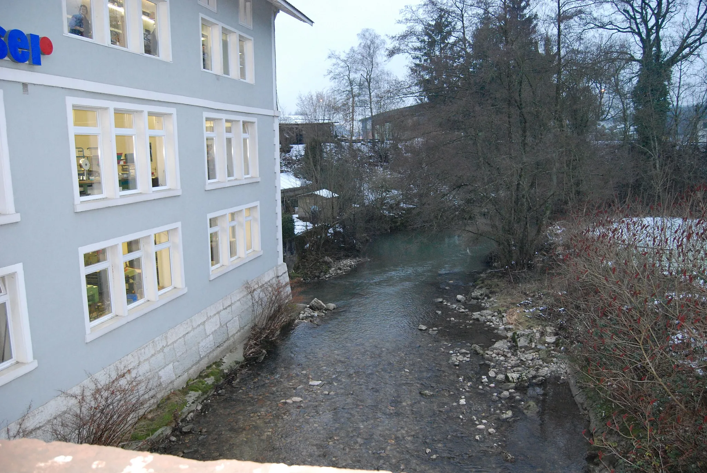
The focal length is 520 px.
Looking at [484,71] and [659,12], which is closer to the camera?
[484,71]

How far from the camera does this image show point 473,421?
973 cm

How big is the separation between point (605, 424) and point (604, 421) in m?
0.15

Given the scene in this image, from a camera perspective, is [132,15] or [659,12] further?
[659,12]

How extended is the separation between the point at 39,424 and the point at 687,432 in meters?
8.39

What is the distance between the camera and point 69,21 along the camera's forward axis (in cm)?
802

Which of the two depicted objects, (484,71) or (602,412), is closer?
(602,412)

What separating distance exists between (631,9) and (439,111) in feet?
40.3

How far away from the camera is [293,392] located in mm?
11219

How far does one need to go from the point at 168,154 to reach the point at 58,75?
311 cm

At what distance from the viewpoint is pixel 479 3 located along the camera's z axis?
802 inches

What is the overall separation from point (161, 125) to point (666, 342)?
9.48 meters

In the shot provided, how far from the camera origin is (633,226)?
34.2 ft

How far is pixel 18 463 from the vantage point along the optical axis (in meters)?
1.70

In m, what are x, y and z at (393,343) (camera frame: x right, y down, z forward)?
(1.07, 2.87, 14.07)

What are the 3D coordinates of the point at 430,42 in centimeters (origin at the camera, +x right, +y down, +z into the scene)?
(316, -799, 2161)

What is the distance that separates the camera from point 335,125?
130ft

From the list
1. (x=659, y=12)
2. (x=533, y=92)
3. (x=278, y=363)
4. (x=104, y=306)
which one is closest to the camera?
(x=104, y=306)

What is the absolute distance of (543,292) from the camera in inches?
623

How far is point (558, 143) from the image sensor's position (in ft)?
64.4

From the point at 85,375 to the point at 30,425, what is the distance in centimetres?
121

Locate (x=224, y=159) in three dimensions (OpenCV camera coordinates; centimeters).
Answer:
(-315, -188, 1284)

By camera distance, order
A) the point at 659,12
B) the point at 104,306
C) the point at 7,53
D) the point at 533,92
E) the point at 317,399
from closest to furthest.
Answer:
the point at 7,53
the point at 104,306
the point at 317,399
the point at 533,92
the point at 659,12
